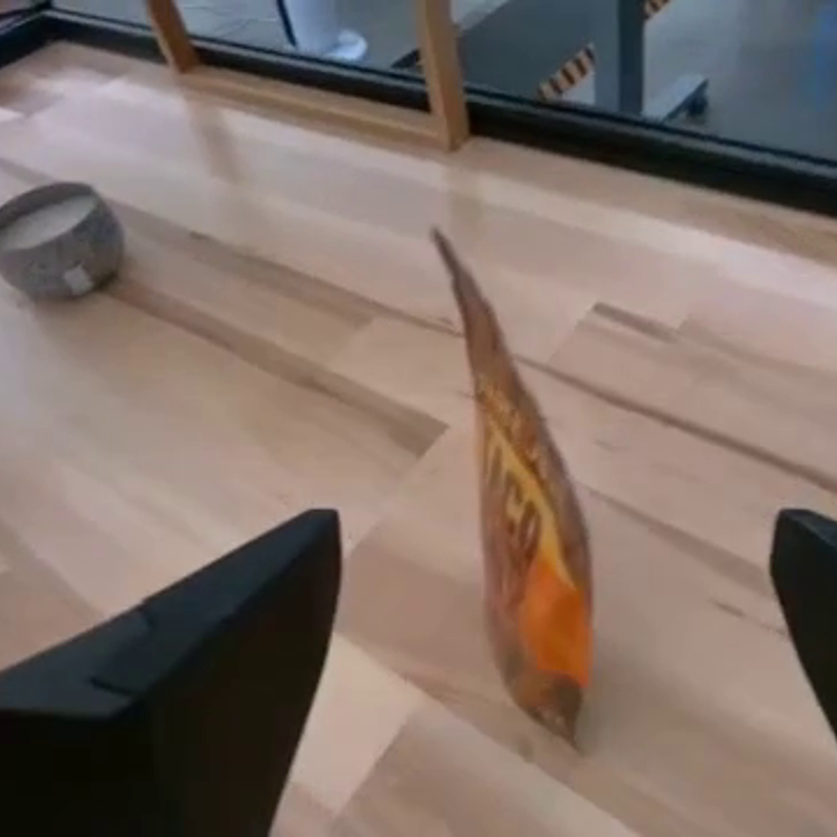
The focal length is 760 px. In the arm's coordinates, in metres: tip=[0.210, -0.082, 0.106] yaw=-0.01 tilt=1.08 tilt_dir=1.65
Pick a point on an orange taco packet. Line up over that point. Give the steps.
Orange taco packet: pixel (538, 566)
Going straight down, the gripper lands at: (613, 784)
Offset right in the image ≈ -0.010 m
Offset up in the image ≈ 0.025 m
Image right, in the arm's axes = (cos(yaw), sin(yaw)) = (cos(-0.01), sin(-0.01)) = (1.000, -0.010)
Image up, in the arm's axes = (-sin(yaw), cos(yaw)) = (0.010, 1.000)
Move = offset right · image right + offset up · image up = -0.010 · (1.000, -0.010) + 0.025 · (0.010, 1.000) = (-0.010, 0.025) m
New position = tip + move = (0.210, -0.082) + (-0.010, 0.025) = (0.200, -0.057) m
Distance to move = √((-0.010)² + 0.025²) = 0.027 m
Lined up before the move (within 0.02 m)? 0.027 ≥ 0.02, so no
